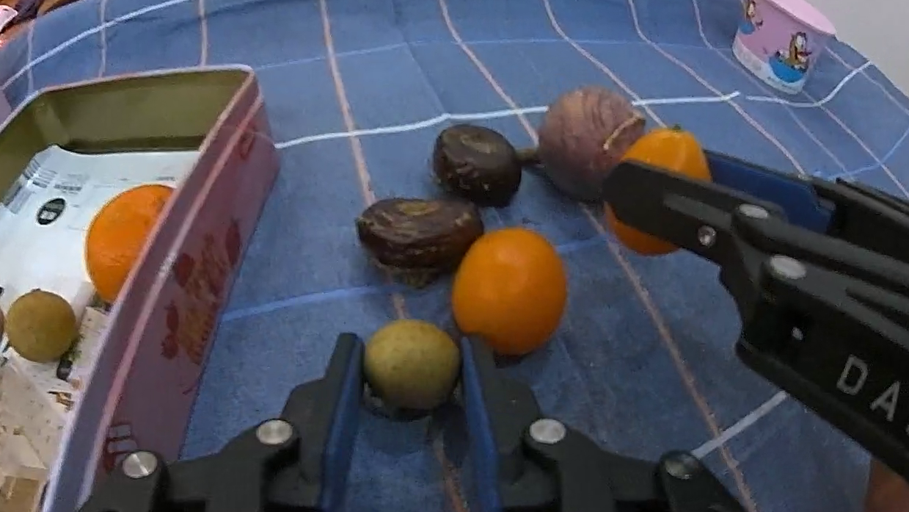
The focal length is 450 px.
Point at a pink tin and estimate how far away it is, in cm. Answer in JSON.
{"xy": [768, 20], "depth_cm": 27.2}
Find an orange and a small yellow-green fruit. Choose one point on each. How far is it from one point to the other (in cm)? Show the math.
Orange: at (511, 280), depth ≈ 12.3 cm
Small yellow-green fruit: at (409, 359), depth ≈ 10.8 cm
Offset in the image plane ≈ 3.4 cm
Depth offset = 12.3 − 10.8 = 1.5 cm
Total distance = √(offset in the image plane² + depth offset²) = √(3.4² + 1.5²) = 3.7 cm
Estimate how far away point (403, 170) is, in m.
0.20
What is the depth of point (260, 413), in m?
0.12
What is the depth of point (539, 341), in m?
0.13
